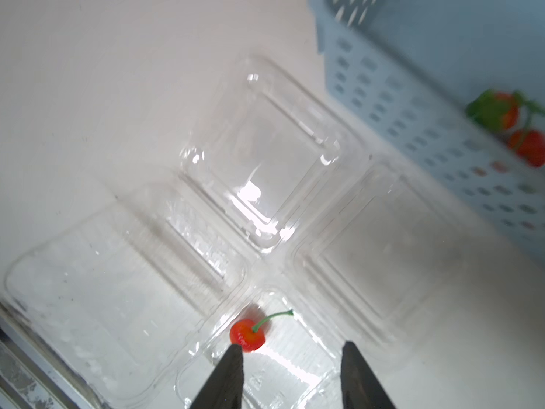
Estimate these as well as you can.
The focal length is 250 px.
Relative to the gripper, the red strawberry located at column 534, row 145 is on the right.
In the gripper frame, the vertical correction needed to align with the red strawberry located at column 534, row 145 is 2 in up.
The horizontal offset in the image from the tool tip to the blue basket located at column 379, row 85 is 2 in to the right.
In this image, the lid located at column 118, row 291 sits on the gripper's left.
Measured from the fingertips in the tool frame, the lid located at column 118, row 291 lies 6 in to the left, 2 in down and 4 in forward.
